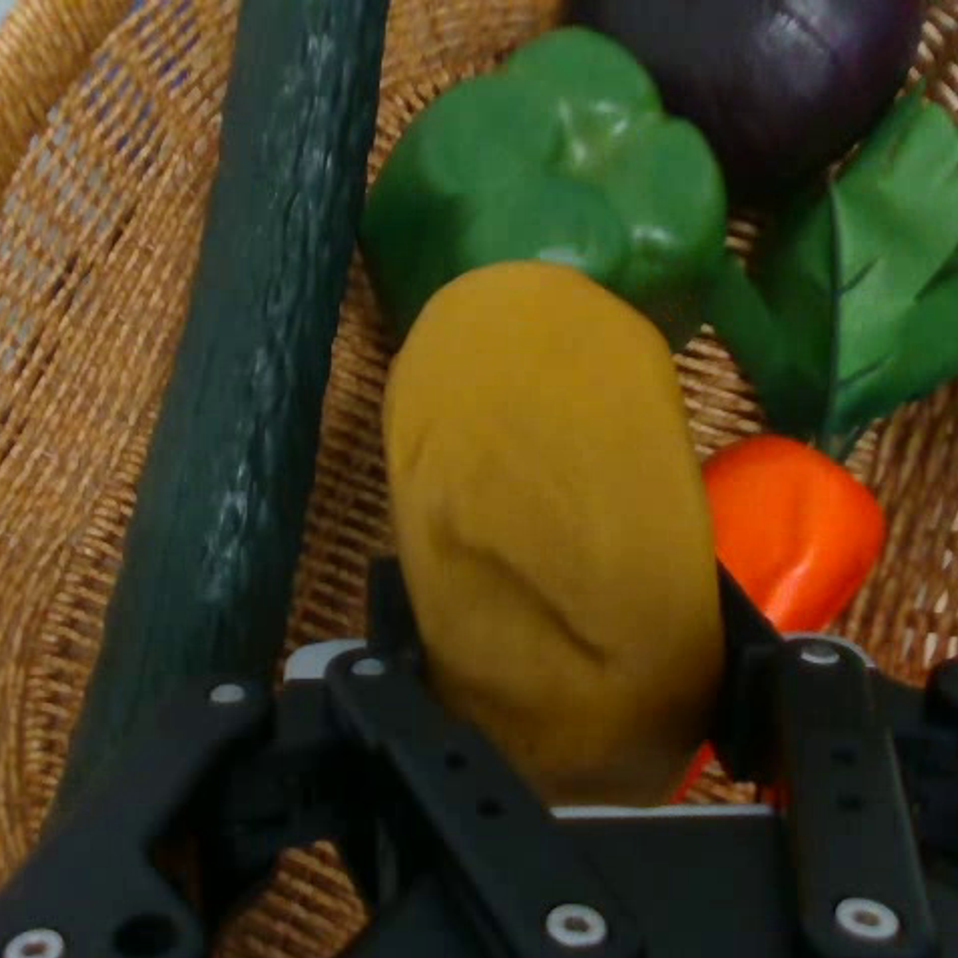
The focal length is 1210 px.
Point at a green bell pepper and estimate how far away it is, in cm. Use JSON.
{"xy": [547, 173], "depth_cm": 24.3}
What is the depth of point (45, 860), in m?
0.112
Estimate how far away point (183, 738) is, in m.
0.133
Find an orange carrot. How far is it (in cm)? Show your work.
Position in the image: (792, 535)
Endpoints: (729, 447), (852, 595)
Apparent size = sqrt((852 - 729)^2 + (595 - 447)^2) = 192 px
True size: about 3.9 cm
Depth = focal length * true size / apparent size = 1210 * 3.9 / 192 = 24.6 cm
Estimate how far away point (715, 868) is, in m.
0.112
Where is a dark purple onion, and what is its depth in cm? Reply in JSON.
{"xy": [748, 71], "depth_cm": 26.5}
